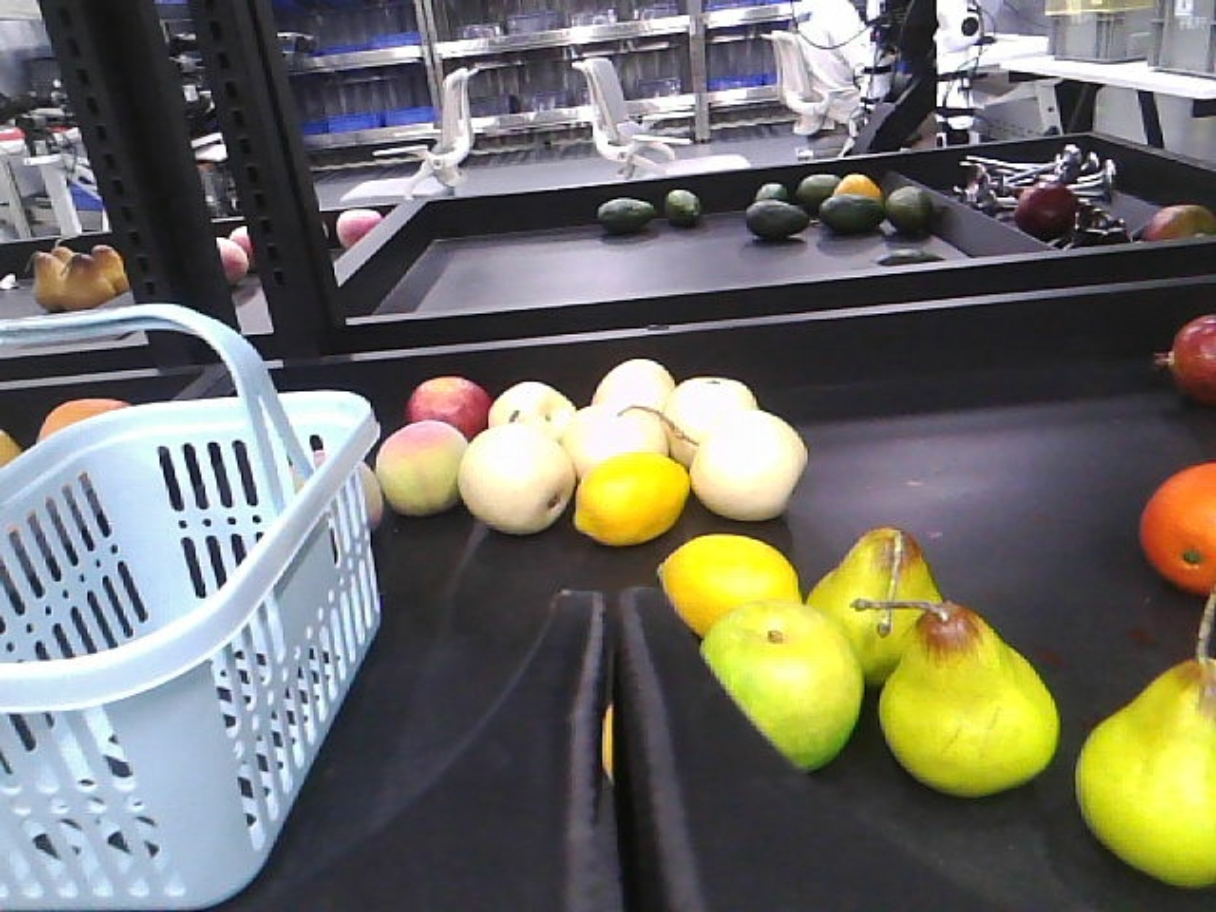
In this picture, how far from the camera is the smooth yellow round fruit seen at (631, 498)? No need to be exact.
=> Estimated at 65 centimeters.
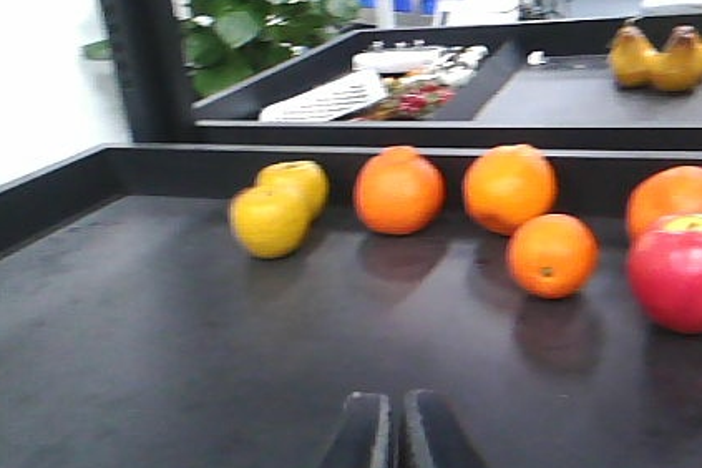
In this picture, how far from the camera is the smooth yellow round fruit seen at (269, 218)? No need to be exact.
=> Estimated at 88 centimeters.
